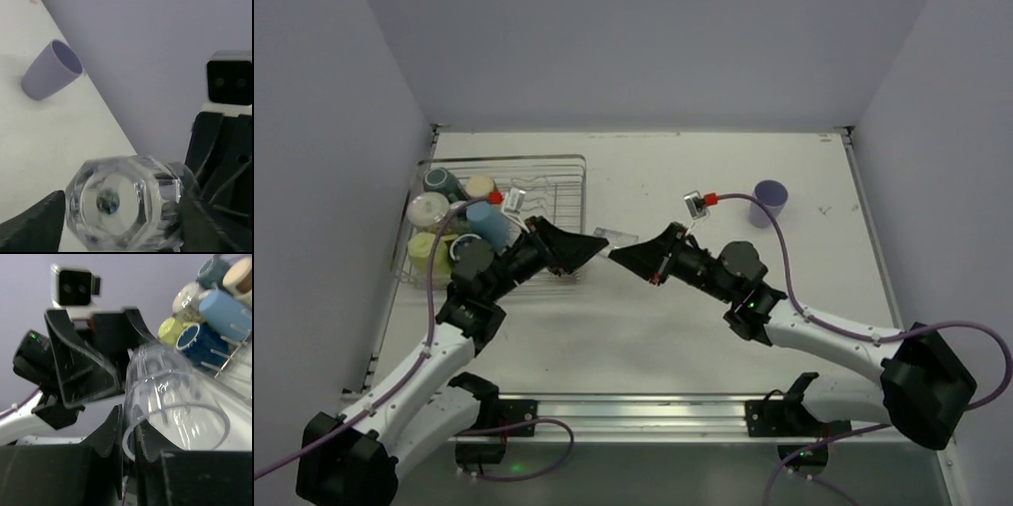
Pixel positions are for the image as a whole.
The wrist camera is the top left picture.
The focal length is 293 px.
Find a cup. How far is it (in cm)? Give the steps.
Pixel: (123, 211)
Edge pixels: (124, 156), (124, 250)
Apparent size = 250 − 156 = 94 px
True size ≈ 5.1 cm
Distance = focal length × true size ÷ apparent size = 293 × 5.1 ÷ 94 = 15.9 cm
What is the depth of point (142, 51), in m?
0.794
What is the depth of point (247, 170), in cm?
22.2
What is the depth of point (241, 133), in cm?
22.0
